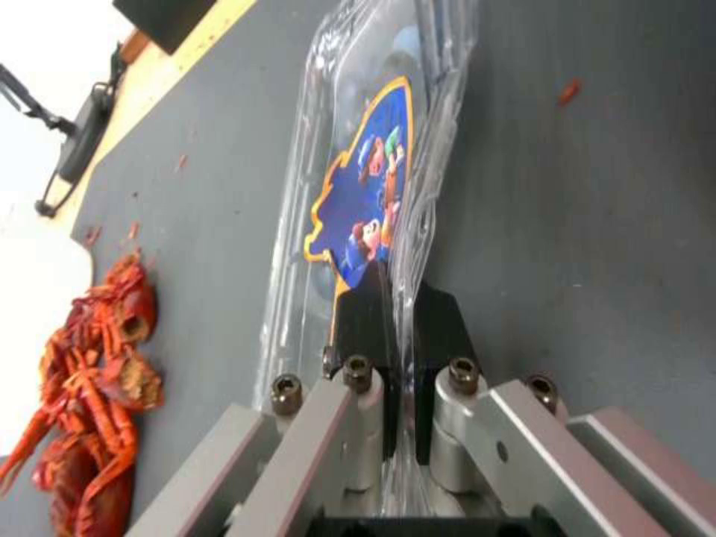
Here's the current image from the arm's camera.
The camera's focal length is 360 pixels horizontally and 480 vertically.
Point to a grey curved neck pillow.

no grey curved neck pillow in view

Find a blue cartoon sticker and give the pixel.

(368, 201)

